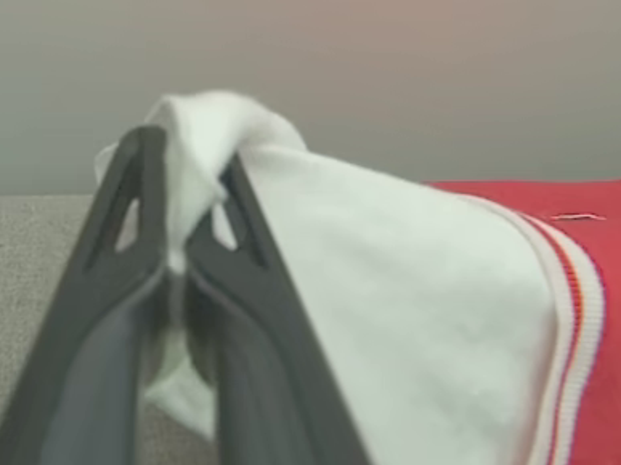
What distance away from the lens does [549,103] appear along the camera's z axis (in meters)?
0.652

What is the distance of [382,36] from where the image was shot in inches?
22.35

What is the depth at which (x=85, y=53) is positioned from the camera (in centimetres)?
51.4

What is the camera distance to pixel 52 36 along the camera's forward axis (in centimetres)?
49.8

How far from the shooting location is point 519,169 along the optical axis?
27.27 inches

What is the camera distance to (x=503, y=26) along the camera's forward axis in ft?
1.934

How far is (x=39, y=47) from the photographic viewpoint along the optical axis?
501 mm

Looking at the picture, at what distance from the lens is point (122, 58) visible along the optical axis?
1.717 feet

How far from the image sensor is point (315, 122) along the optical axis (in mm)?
602
